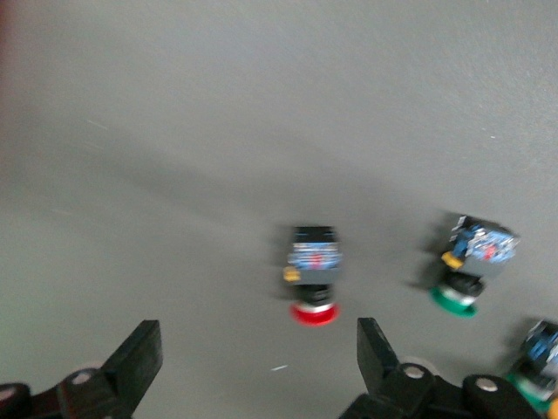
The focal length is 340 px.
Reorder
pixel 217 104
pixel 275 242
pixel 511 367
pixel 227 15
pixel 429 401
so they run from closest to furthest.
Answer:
pixel 429 401, pixel 227 15, pixel 217 104, pixel 275 242, pixel 511 367

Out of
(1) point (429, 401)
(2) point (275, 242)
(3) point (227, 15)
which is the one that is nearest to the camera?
(1) point (429, 401)

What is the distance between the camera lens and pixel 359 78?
23.4 cm

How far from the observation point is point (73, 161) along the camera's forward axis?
0.265 m

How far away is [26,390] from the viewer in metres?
0.099

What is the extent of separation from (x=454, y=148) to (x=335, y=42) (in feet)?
0.384

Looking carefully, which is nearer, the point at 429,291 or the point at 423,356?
the point at 429,291

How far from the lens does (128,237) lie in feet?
0.952

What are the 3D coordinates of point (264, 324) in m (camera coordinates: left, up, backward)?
(0.016, -0.106, -0.321)

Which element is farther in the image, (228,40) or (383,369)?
(228,40)

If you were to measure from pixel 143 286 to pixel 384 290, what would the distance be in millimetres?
219

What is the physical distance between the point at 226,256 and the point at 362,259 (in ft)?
0.384

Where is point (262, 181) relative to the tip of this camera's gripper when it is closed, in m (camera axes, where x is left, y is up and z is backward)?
(0.004, 0.087, -0.101)

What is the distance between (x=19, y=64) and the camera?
0.238 metres

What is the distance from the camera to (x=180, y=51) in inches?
9.09

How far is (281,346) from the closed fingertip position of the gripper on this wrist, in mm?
181

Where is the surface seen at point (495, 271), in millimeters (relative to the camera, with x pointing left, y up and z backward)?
(-164, -44, -258)

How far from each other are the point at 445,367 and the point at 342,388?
10.5 cm

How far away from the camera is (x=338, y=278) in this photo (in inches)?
11.67

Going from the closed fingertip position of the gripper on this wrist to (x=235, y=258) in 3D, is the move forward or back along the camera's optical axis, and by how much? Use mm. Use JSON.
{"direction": "forward", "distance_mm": 129}

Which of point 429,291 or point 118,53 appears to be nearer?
point 118,53

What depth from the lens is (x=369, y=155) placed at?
0.255m

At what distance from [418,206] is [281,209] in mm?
110

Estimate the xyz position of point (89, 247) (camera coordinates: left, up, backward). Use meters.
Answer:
(0.169, -0.030, -0.295)

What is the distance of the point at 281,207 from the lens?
274mm

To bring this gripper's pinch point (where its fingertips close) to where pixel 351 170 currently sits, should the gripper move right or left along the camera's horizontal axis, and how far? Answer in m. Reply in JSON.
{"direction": "right", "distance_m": 0.064}

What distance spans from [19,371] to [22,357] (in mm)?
22
